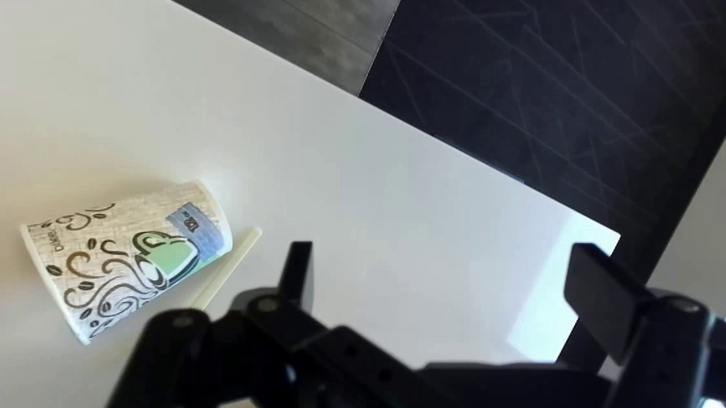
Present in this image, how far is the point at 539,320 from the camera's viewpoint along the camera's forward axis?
703 mm

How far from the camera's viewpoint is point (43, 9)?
28.8 centimetres

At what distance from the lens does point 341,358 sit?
8.8cm

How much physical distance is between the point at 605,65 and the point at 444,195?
169.2 centimetres

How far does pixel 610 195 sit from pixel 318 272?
2.081m

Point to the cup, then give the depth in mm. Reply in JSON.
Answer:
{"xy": [127, 256], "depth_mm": 292}

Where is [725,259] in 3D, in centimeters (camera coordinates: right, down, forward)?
(173.8, 26.5, 232.7)

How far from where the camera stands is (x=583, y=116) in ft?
6.266

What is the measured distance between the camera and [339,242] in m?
0.465

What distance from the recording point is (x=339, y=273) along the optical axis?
0.477m

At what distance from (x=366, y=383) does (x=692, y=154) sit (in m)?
2.898

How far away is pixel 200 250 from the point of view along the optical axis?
0.324 m

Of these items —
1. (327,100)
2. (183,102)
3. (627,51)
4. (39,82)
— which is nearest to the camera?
(39,82)

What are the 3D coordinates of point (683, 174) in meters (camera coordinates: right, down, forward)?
(1.627, -0.149, 2.457)

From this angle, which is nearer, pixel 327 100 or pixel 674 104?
pixel 327 100

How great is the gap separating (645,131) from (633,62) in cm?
36.9

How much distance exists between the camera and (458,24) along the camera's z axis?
1454 millimetres

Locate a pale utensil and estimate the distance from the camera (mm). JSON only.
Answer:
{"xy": [227, 271], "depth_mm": 406}

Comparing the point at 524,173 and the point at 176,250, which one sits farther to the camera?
the point at 524,173
